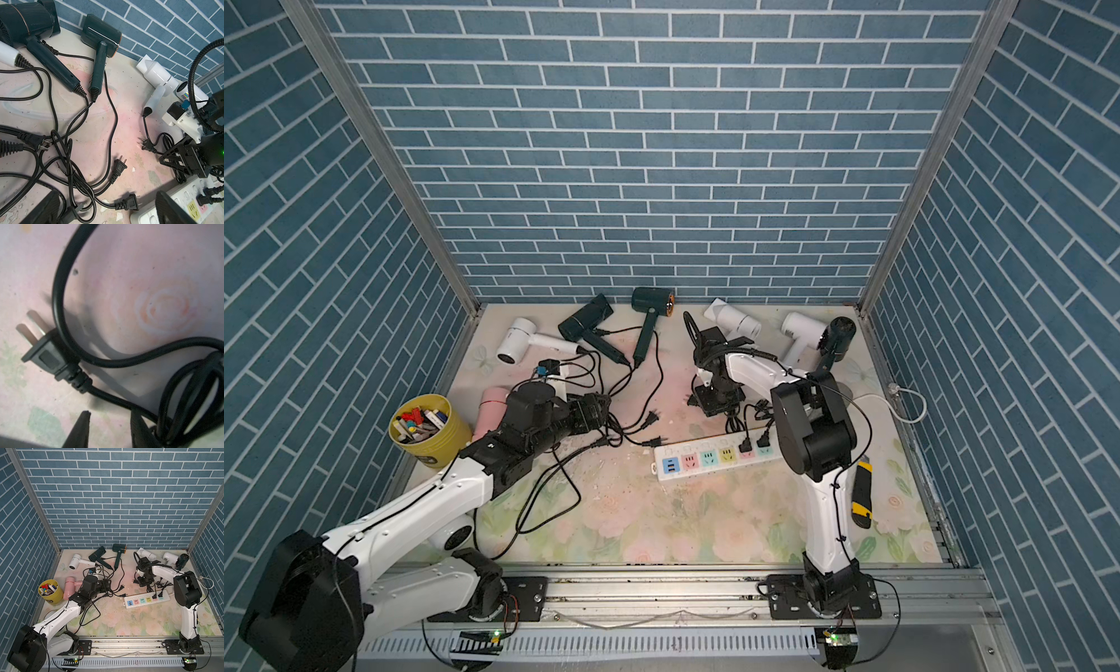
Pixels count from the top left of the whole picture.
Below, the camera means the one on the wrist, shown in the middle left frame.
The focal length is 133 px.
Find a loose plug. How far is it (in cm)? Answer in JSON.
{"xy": [47, 357], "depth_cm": 7.3}
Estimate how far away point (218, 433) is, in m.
0.101
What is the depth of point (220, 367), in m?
0.077
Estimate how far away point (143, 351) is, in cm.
8.7
